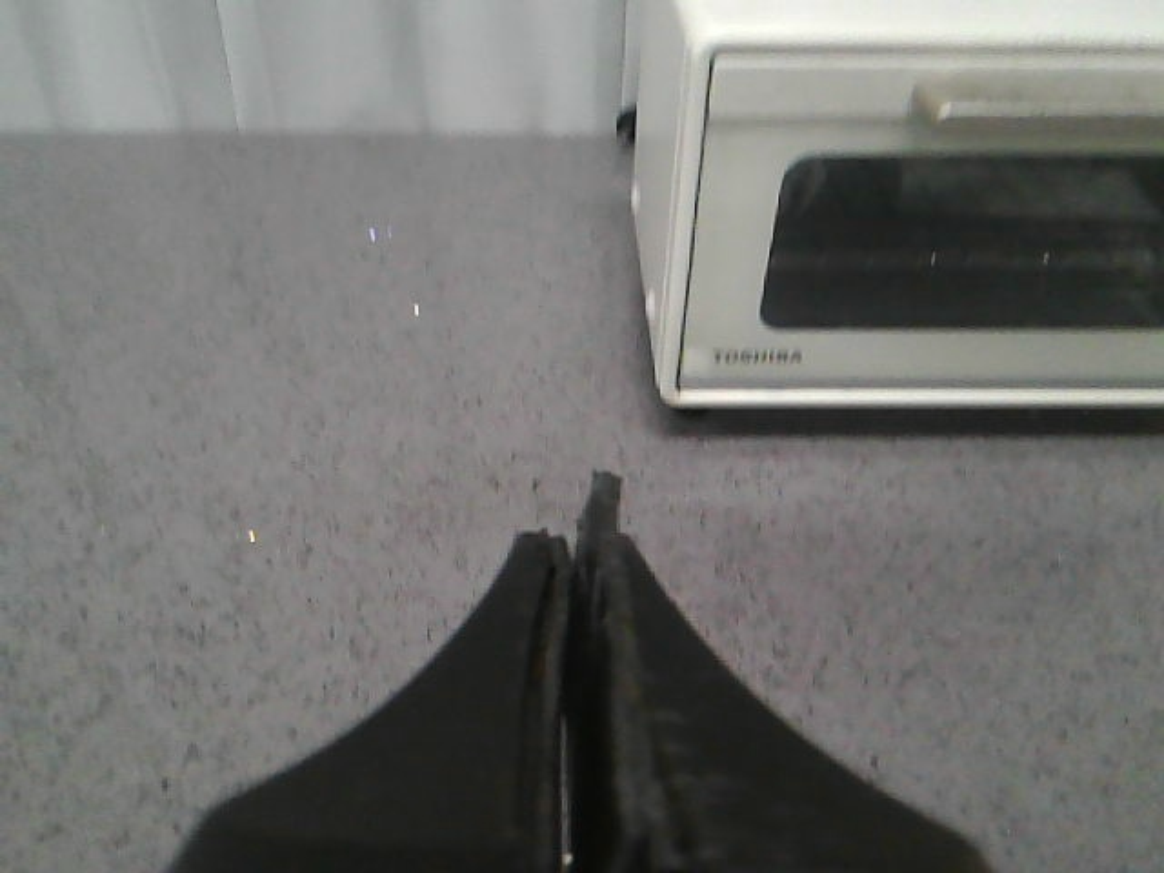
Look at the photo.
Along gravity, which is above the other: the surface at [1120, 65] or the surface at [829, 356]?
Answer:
surface at [1120, 65]
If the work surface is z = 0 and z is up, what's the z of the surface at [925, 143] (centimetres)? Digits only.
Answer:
15.5
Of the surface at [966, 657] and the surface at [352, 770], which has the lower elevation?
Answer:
surface at [966, 657]
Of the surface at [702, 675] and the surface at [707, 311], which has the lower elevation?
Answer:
surface at [707, 311]
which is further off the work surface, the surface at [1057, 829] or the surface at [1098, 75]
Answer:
surface at [1098, 75]
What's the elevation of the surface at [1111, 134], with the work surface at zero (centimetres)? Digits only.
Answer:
16.1
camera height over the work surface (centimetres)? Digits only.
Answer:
29.4
